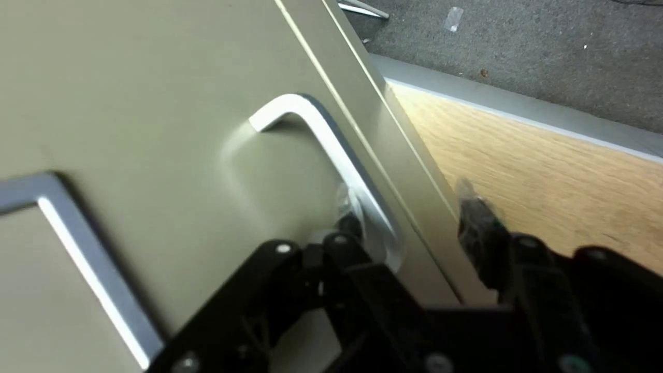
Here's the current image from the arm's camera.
Q1. Straight-line distance, the surface at (x=147, y=67) to the surface at (x=574, y=99)? Report lengths in millimetres.
A1. 1249mm

Q2. The surface at (x=645, y=273) is how far from the camera? Report lengths in millimetres.
A2. 108mm

Q3. the camera and the surface at (x=147, y=67) more than 80mm apart?
A3. Yes

Q4. am i right that the surface at (x=323, y=265) is further from camera than the surface at (x=574, y=99)
A4. No

